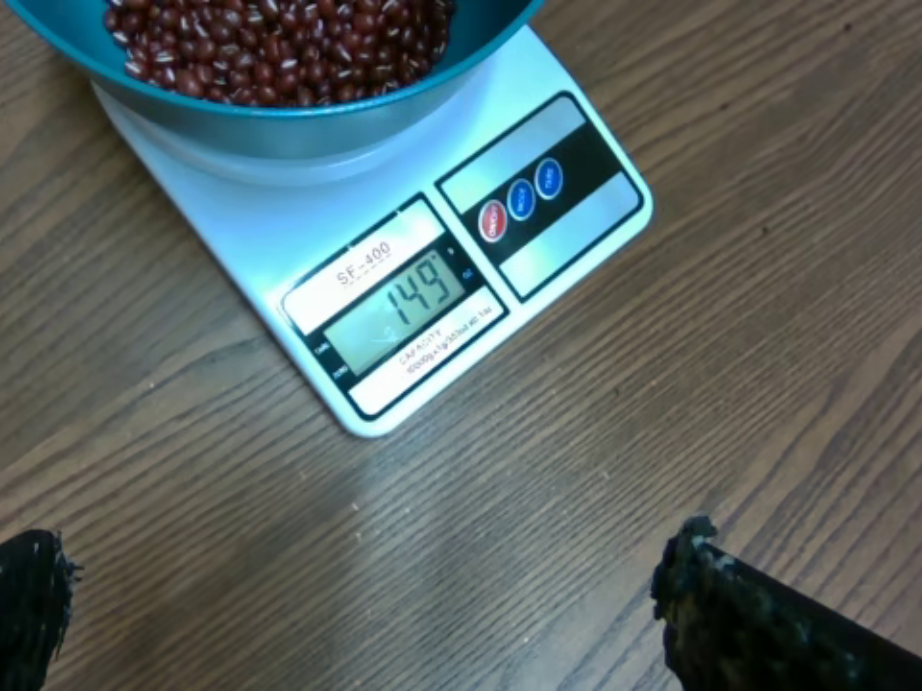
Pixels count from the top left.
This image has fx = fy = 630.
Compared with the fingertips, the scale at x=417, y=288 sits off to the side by 16 mm right.
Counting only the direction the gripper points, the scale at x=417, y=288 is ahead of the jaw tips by 143 mm.
